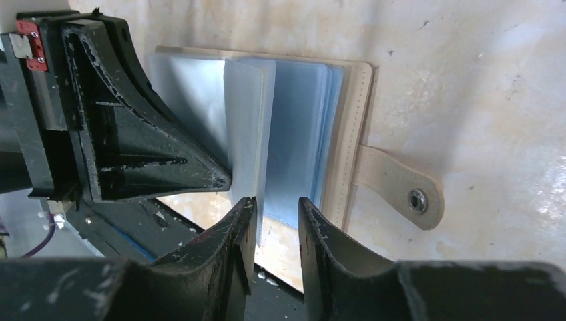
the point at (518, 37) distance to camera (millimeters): 110
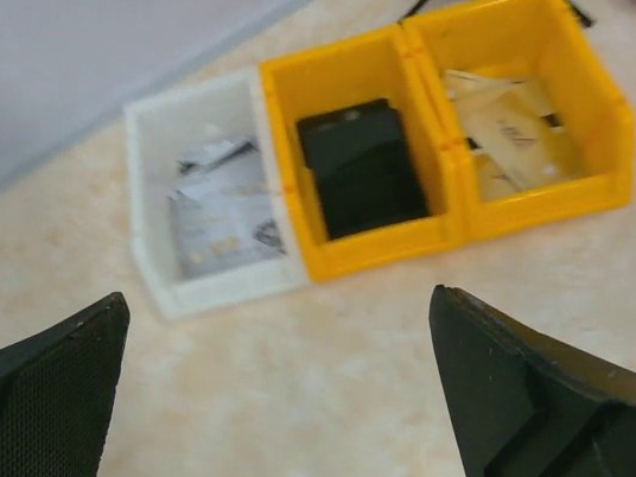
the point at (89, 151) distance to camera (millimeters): 517
